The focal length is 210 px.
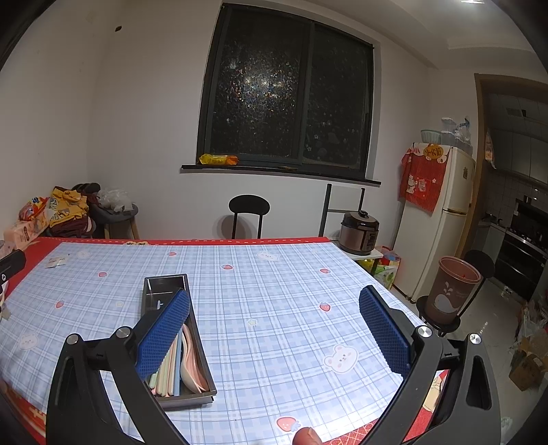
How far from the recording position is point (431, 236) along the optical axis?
4.398 ft

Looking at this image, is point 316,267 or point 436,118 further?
point 436,118

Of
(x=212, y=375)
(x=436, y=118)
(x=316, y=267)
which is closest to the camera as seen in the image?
(x=212, y=375)

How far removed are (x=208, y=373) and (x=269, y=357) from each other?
0.11 meters

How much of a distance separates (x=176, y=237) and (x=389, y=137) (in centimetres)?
191.5

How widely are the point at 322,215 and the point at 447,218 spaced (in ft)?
3.40

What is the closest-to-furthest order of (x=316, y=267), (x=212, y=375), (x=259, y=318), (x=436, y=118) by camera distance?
(x=212, y=375)
(x=259, y=318)
(x=316, y=267)
(x=436, y=118)

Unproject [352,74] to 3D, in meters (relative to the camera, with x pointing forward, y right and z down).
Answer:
(1.383, 0.696, -1.333)

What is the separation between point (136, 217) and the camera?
4.033 ft

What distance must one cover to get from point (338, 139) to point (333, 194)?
48.1 centimetres

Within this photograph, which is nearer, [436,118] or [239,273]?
[239,273]

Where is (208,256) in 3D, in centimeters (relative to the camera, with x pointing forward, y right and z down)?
(58.7, -18.6, 8.4)

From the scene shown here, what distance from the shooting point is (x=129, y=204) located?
1.02 metres

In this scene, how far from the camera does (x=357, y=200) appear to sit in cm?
165.8

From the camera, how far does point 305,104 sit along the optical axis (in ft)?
4.58

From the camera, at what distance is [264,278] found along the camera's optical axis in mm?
515

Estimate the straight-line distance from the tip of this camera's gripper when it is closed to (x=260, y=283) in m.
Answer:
0.38

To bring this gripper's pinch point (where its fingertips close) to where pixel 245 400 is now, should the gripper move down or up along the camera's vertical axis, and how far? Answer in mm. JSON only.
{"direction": "down", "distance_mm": 197}

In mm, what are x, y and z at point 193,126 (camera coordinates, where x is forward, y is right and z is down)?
(1162, -501, -642)

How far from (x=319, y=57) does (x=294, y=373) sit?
1925 mm

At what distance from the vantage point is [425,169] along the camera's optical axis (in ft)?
4.49

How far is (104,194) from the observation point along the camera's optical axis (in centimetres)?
93.9

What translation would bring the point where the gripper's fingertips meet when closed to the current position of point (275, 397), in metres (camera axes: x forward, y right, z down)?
(0.092, 0.002, 0.197)

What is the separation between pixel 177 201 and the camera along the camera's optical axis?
1.29 metres

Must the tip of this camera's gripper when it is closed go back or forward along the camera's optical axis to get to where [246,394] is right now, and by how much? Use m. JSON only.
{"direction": "forward", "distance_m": 0.092}

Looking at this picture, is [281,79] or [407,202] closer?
[281,79]

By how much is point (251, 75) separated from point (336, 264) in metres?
1.39
